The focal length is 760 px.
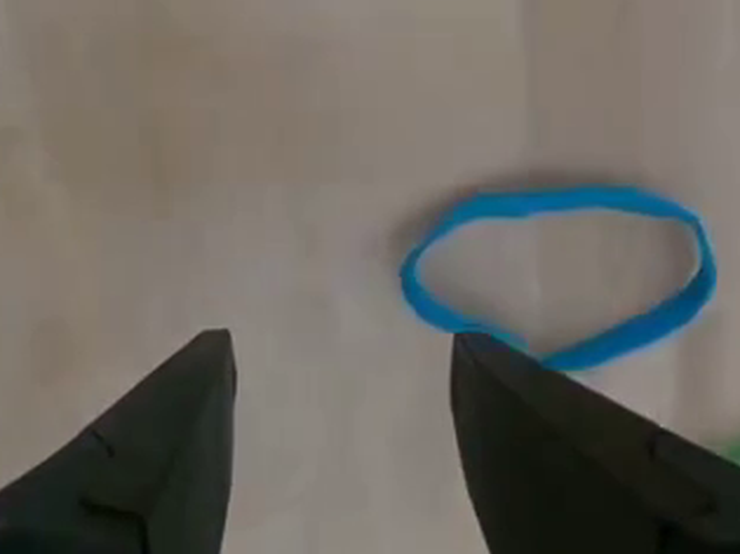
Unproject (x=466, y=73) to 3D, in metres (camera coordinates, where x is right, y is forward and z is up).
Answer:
(0.018, 0.149, 0.039)

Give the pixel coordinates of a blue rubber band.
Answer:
[553,280]

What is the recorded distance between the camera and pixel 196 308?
0.498 feet

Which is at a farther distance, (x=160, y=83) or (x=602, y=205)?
(x=602, y=205)

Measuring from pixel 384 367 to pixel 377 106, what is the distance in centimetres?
5.8

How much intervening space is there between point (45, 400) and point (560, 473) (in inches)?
4.35

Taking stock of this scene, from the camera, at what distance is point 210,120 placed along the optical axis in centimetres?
13.8

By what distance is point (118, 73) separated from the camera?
0.13 metres

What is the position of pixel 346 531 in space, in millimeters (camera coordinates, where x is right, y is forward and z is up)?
(-6, 185, -60)

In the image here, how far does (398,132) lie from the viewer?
149 mm

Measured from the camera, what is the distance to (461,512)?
0.19m

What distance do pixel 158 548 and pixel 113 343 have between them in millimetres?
90

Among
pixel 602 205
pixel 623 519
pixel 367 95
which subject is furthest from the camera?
pixel 602 205

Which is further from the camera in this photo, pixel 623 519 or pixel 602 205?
pixel 602 205

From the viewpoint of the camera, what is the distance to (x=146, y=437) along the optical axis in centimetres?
7.0

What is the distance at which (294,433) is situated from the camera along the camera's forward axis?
0.17 meters

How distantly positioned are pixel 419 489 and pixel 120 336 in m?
0.08

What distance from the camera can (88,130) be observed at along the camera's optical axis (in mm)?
132
